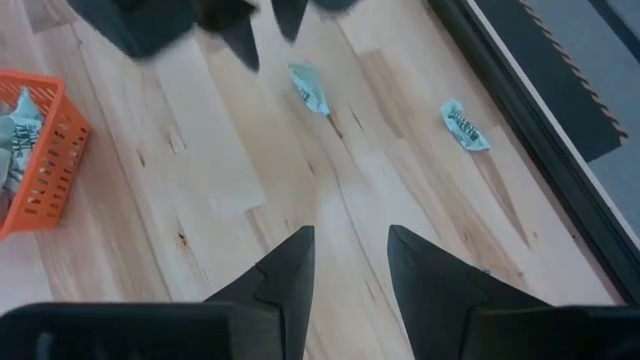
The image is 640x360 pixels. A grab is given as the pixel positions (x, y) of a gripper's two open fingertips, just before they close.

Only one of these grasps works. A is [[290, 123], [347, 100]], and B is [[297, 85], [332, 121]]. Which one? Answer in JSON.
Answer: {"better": "A", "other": "finger_hits_object"}

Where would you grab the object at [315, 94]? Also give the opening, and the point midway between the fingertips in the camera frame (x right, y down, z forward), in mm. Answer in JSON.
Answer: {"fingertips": [[289, 109], [339, 96]], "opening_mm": 46, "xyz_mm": [-5, -70, 287]}

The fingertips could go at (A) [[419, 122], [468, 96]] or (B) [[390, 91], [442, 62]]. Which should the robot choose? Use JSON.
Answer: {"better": "A", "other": "misses"}

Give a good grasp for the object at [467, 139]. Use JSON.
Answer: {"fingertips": [[430, 92], [495, 171]]}

